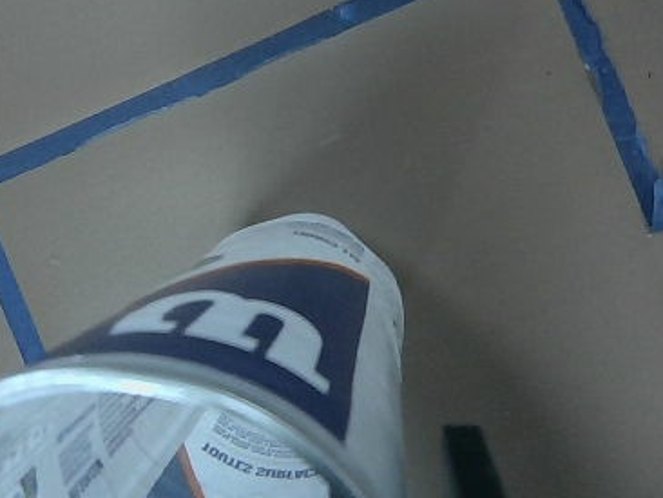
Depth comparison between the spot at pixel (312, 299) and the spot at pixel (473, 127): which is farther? The spot at pixel (473, 127), by depth.
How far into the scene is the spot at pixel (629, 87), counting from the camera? Around 30.0 cm.
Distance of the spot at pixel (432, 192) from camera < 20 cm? no
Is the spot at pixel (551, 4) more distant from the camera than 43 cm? no
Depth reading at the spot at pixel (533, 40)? It's 30.2 cm away.
